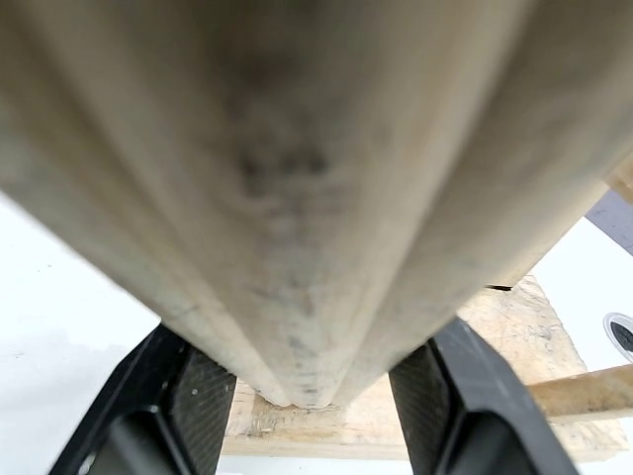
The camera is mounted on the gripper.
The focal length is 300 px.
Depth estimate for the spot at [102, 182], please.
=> 36 millimeters, roughly.
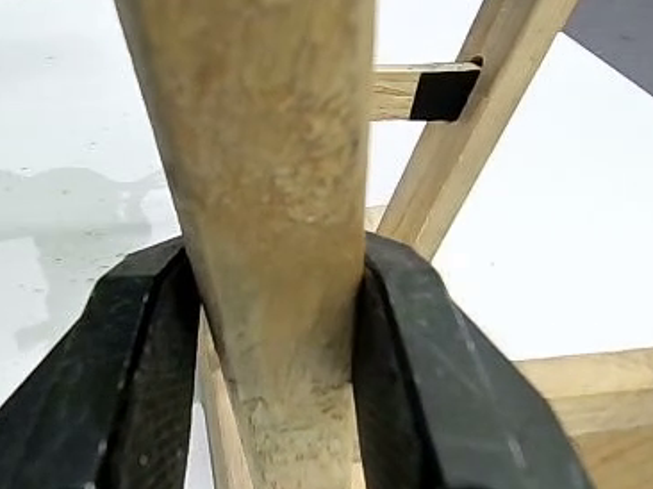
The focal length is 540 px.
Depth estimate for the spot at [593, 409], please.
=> 125 millimeters, roughly.
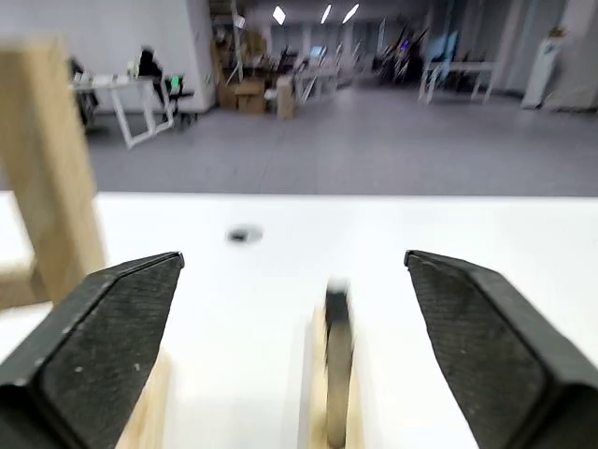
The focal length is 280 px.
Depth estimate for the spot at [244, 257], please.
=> 379 millimeters, roughly.
